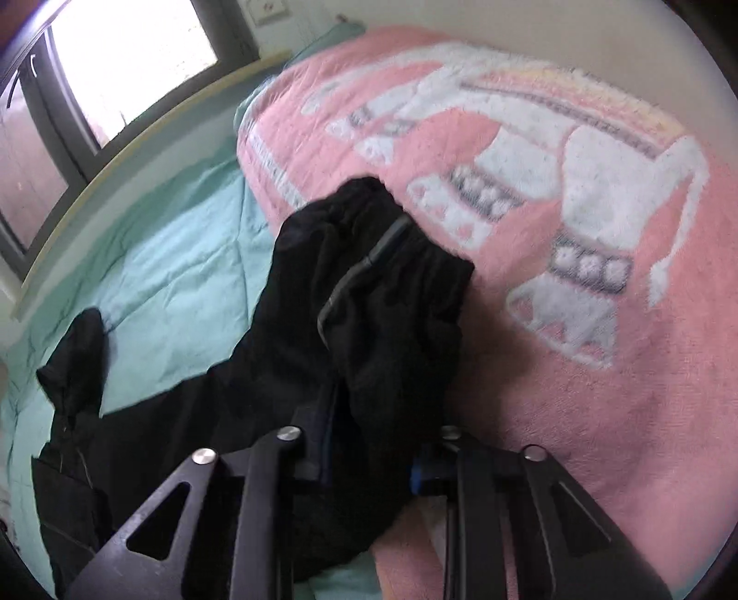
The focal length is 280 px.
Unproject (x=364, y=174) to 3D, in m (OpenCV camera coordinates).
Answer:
(-0.002, -0.078, 0.156)

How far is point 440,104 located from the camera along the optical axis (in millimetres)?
142

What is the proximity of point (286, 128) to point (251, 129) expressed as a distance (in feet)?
0.397

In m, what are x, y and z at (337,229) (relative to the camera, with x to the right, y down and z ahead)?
(-0.012, -0.031, 0.111)

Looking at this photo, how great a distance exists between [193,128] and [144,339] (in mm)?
489

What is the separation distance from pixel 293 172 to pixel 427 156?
15.0cm

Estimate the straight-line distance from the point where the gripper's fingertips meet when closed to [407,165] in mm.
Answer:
111

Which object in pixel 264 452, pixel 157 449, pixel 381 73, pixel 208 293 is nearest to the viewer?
pixel 264 452

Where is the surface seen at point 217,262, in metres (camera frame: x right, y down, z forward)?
(-0.207, -0.063, 0.354)

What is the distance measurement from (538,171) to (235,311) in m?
0.301

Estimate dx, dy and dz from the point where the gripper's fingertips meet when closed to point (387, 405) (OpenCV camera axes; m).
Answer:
(0.005, -0.006, -0.044)

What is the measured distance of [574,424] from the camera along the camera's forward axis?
0.063m

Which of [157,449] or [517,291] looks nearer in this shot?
[517,291]

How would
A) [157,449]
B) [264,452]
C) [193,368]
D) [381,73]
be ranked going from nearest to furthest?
[264,452], [157,449], [381,73], [193,368]

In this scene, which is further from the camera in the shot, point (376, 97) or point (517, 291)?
point (376, 97)

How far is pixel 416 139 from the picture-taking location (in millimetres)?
138

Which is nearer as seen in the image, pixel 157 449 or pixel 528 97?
pixel 528 97

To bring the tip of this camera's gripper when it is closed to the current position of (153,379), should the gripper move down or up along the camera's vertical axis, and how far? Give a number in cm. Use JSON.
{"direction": "down", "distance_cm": 5.3}

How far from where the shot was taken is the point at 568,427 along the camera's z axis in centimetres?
6.5

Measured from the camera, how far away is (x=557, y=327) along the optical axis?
76 mm

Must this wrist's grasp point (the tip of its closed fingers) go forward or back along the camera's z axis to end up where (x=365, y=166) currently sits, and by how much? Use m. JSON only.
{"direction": "forward", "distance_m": 0.029}

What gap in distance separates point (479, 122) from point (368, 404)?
14.3 centimetres

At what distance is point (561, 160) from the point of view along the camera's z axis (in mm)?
85

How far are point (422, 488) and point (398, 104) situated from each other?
22.0 centimetres

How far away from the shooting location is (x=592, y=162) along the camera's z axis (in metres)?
0.076

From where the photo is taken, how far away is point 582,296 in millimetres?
70

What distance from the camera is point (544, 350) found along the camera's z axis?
0.079 metres
